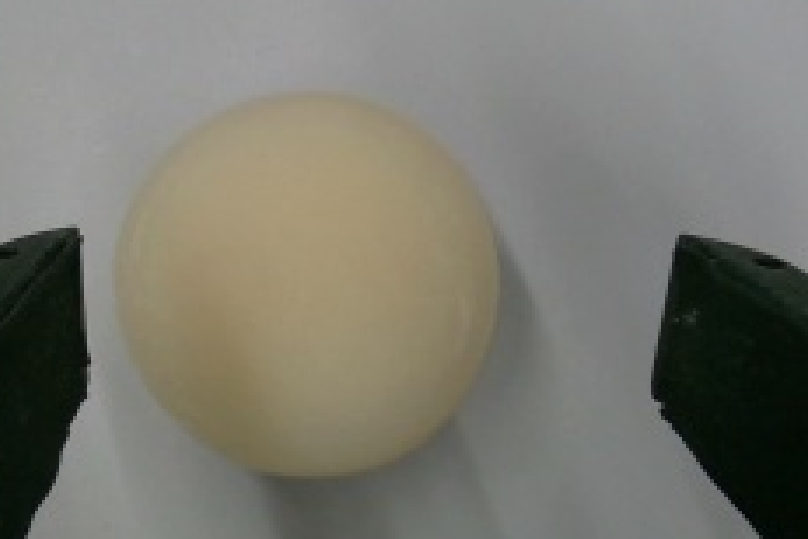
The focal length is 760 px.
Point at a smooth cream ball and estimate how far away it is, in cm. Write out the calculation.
Position in the image: (309, 253)
Edges: (117, 285), (498, 285)
Size in the image = 498 - 117 = 381 px
True size: about 6.5 cm
Depth = focal length * true size / size in the image = 760 * 6.5 / 381 = 13.0 cm
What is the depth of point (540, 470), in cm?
15.2
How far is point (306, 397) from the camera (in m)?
0.12
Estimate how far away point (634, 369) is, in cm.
15.7
